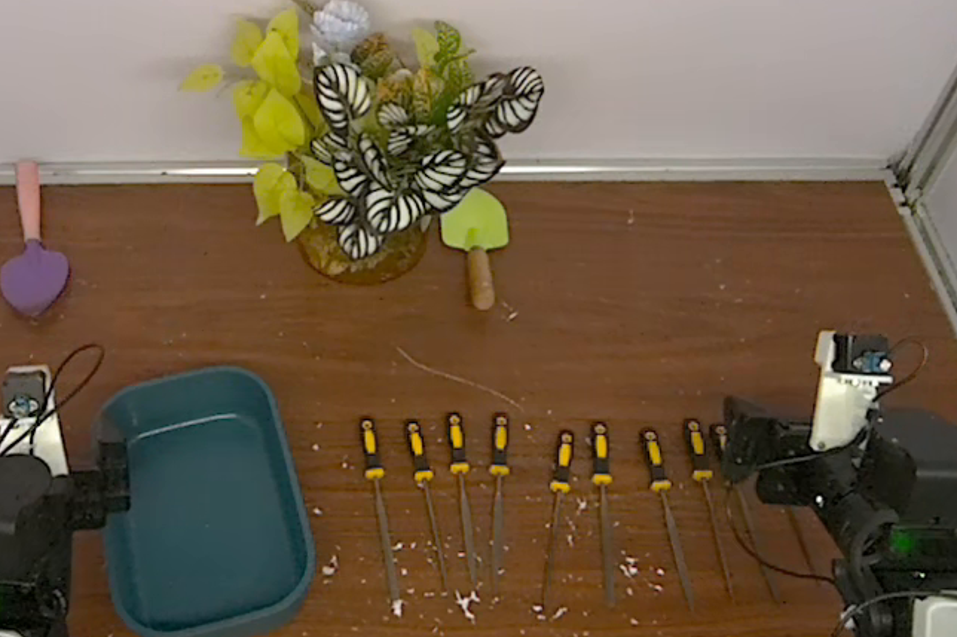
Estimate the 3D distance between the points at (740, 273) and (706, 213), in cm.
8.9
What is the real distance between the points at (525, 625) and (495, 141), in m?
0.421
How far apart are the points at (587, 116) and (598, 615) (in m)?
0.553
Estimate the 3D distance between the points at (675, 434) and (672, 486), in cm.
6.2
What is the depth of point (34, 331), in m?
1.120
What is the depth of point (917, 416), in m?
0.722
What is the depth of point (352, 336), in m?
1.102
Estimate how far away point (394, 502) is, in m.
0.976
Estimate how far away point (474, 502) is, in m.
0.971
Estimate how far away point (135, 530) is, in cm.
95.7
